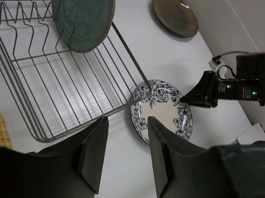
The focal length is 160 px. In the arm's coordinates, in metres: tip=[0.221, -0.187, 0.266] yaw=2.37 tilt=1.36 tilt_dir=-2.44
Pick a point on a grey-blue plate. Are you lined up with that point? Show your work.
Grey-blue plate: pixel (83, 23)
Where the gripper would land if it went straight down: (83, 153)
Error right in the picture ≈ -0.052 m
Error up in the picture ≈ 0.270 m
Picture right, in the arm's axes = (cos(yaw), sin(yaw)) = (cos(2.37), sin(2.37)) = (-0.717, 0.697)
Picture up, in the arm's axes = (-sin(yaw), cos(yaw)) = (-0.697, -0.717)
Move = error right × picture right + error up × picture up = -0.052 × (-0.717, 0.697) + 0.270 × (-0.697, -0.717) = (-0.151, -0.230) m
New position = tip + move = (0.221, -0.187) + (-0.151, -0.230) = (0.070, -0.417) m
Length of the move = √((-0.151)² + (-0.230)²) = 0.275 m
Lined up (within 0.02 m)? 0.275 ≥ 0.02, so no
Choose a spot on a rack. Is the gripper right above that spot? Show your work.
Rack: pixel (62, 82)
Where the gripper would land if it went straight down: (83, 153)
Error right in the picture ≈ -0.072 m
Error up in the picture ≈ 0.164 m
Picture right, in the arm's axes = (cos(yaw), sin(yaw)) = (cos(2.37), sin(2.37)) = (-0.717, 0.697)
Picture up, in the arm's axes = (-sin(yaw), cos(yaw)) = (-0.697, -0.717)
Move = error right × picture right + error up × picture up = -0.072 × (-0.717, 0.697) + 0.164 × (-0.697, -0.717) = (-0.063, -0.168) m
New position = tip + move = (0.221, -0.187) + (-0.063, -0.168) = (0.158, -0.355) m
Length of the move = √((-0.063)² + (-0.168)²) = 0.179 m
Lined up (within 0.02 m)? 0.179 ≥ 0.02, so no
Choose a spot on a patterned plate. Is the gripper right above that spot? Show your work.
Patterned plate: pixel (163, 109)
Where the gripper would land if it went straight down: (83, 153)
Error right in the picture ≈ 0.218 m
Error up in the picture ≈ 0.141 m
Picture right, in the arm's axes = (cos(yaw), sin(yaw)) = (cos(2.37), sin(2.37)) = (-0.717, 0.697)
Picture up, in the arm's axes = (-sin(yaw), cos(yaw)) = (-0.697, -0.717)
Move = error right × picture right + error up × picture up = 0.218 × (-0.717, 0.697) + 0.141 × (-0.697, -0.717) = (-0.255, 0.051) m
New position = tip + move = (0.221, -0.187) + (-0.255, 0.051) = (-0.034, -0.136) m
Length of the move = √((-0.255)² + 0.051²) = 0.260 m
Lined up (within 0.02 m)? 0.260 ≥ 0.02, so no
